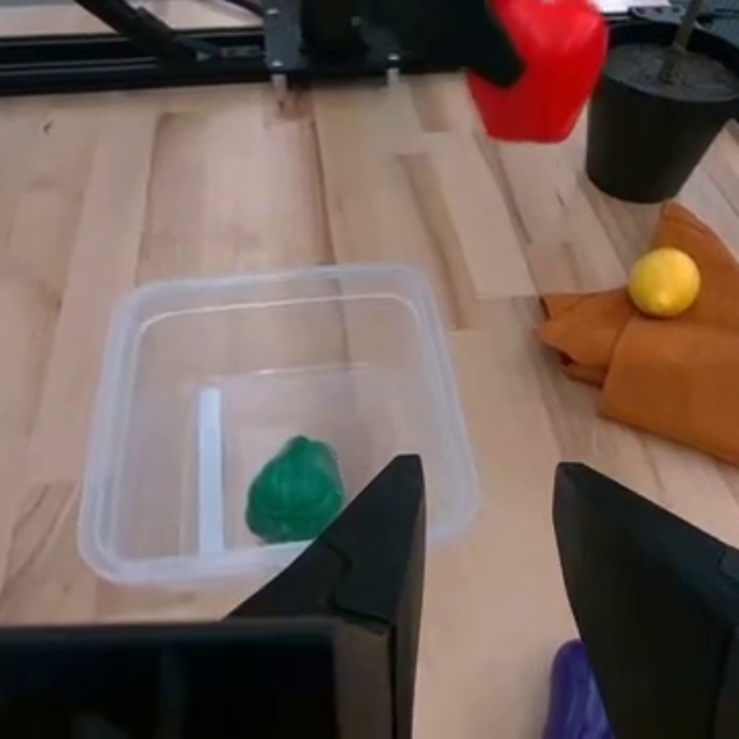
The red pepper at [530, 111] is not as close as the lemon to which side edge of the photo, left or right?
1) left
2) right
2
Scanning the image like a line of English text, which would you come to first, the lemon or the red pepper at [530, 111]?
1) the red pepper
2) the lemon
1
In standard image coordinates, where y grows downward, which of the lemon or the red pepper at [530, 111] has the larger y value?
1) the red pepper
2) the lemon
2
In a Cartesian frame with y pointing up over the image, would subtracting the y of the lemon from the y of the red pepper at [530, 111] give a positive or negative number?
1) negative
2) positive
2
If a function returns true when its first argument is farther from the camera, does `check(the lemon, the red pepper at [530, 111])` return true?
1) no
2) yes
2
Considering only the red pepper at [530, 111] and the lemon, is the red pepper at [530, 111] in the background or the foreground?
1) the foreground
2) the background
1
